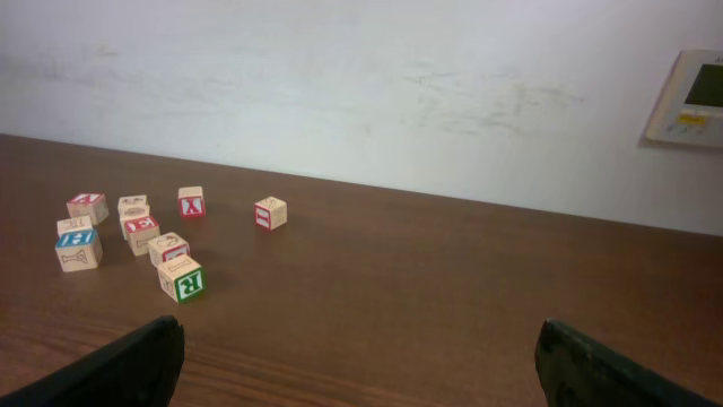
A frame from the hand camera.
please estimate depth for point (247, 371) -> 29.5 centimetres.
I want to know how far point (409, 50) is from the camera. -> 55.2 centimetres.
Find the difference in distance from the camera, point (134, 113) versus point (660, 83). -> 15.3 centimetres.
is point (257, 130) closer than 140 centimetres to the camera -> Yes.
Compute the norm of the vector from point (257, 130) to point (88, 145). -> 35.0 centimetres.
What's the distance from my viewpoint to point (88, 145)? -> 70.3 centimetres.
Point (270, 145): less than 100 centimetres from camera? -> Yes.
